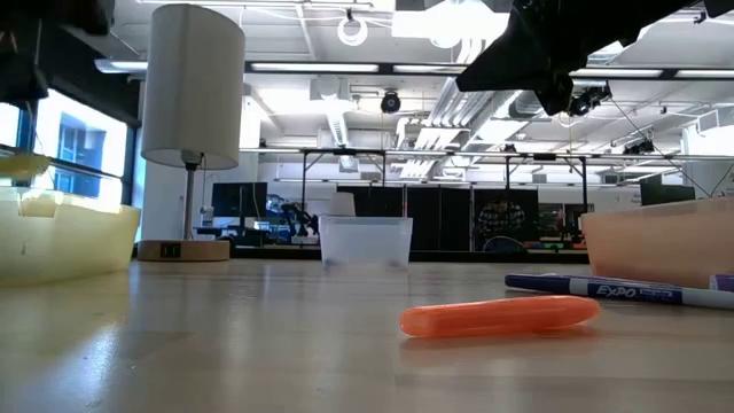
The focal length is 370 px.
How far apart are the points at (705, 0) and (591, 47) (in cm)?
10.0
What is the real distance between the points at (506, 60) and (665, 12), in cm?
12.2
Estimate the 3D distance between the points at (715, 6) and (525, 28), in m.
0.149
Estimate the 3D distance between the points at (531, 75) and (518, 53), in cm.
2.6
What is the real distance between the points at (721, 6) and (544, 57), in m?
0.142
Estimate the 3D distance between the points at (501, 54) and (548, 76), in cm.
8.2
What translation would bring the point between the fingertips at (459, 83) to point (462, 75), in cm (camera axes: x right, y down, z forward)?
0.2, -0.6, -0.5
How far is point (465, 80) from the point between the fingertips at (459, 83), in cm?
0.8
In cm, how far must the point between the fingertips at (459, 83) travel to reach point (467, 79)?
1.0
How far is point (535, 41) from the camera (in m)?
0.301
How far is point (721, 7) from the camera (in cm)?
29.4
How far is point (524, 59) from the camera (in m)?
0.308
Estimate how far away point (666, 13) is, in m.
0.296
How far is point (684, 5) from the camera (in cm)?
29.4
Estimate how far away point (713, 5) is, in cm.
30.0
